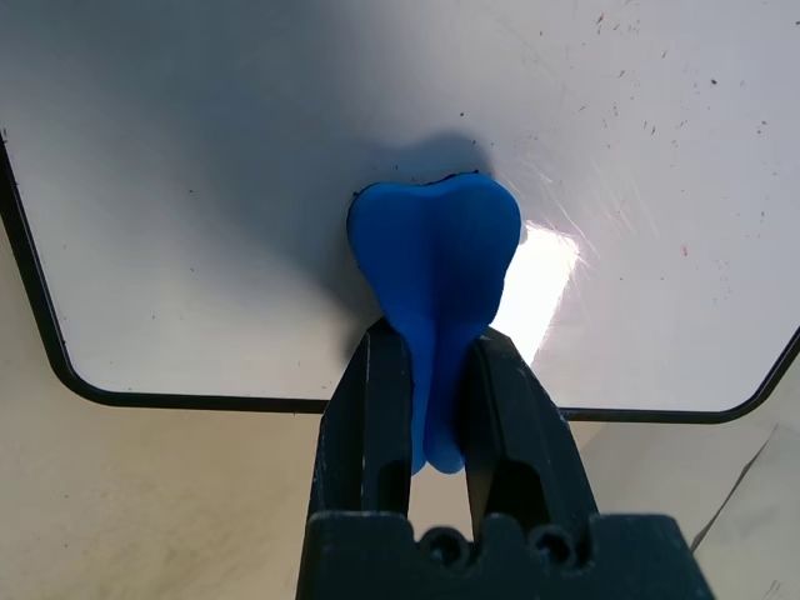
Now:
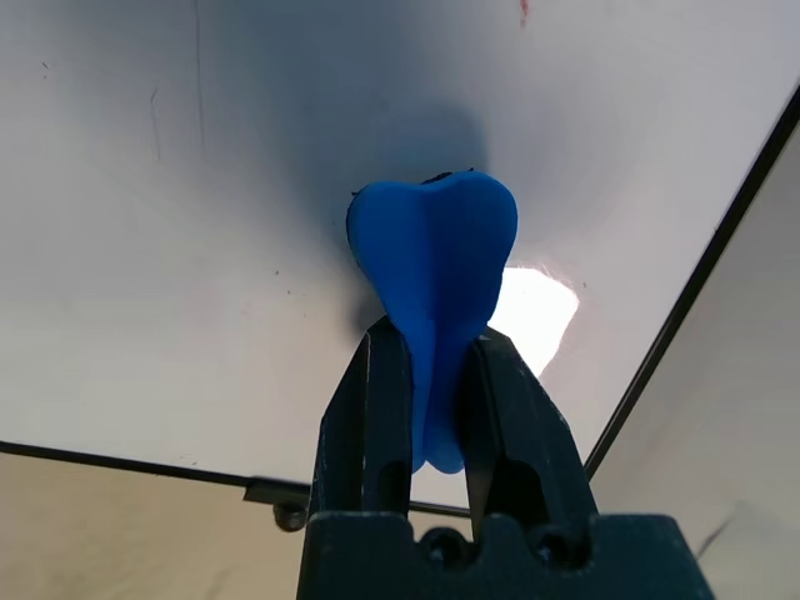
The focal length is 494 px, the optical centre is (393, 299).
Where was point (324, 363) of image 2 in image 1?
hidden
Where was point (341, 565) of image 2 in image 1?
on the gripper
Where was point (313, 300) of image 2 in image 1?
hidden
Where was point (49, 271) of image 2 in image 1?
[191, 226]
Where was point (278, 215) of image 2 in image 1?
[448, 130]
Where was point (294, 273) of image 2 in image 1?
hidden
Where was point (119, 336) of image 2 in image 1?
[266, 293]
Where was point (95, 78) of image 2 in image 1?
out of view
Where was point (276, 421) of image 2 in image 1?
hidden
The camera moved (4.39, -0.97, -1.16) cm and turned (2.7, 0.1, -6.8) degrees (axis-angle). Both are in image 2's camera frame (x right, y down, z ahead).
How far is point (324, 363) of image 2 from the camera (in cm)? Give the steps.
Same point in image 1: hidden, so can't triangulate
Depth ≈ 14.1 cm
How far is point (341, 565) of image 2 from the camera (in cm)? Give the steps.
Same point in image 1: it moves with the camera, so can't triangulate
Depth ≈ 5.8 cm
